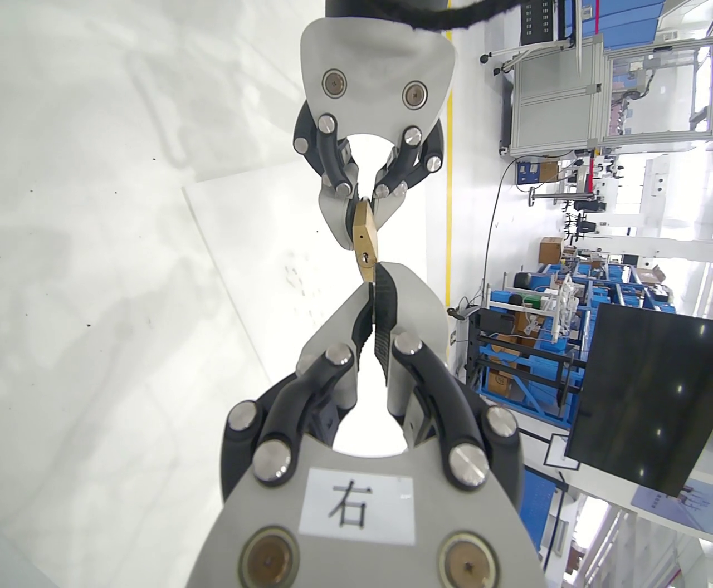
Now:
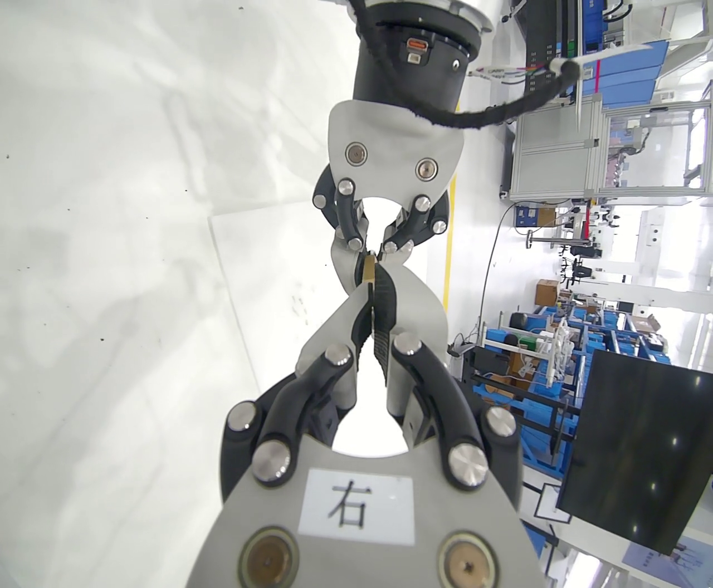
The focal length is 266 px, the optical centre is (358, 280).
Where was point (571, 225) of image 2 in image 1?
[574, 178]
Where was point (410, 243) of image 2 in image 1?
[403, 185]
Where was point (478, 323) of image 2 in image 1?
[482, 285]
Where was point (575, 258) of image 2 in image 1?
[578, 213]
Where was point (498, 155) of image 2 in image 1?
[496, 108]
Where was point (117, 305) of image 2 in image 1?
[105, 286]
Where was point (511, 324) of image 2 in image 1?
[515, 284]
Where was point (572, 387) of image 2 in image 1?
[578, 342]
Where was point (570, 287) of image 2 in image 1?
[574, 243]
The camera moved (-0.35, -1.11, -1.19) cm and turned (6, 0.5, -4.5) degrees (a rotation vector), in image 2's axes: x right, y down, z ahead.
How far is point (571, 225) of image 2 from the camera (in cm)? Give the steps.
Same point in image 1: (574, 178)
Lens distortion: too large to triangulate
Depth by eye ≈ 450.3 cm
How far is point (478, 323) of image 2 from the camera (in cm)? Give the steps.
Same point in image 1: (482, 285)
Lens distortion: small
With the camera's turn undone = (482, 285) rotated by (-6, -0.5, 4.5) degrees = (478, 323)
Shift in x = 478 − 478 = 0 px, too small to triangulate
Depth by eye ≈ 288.9 cm
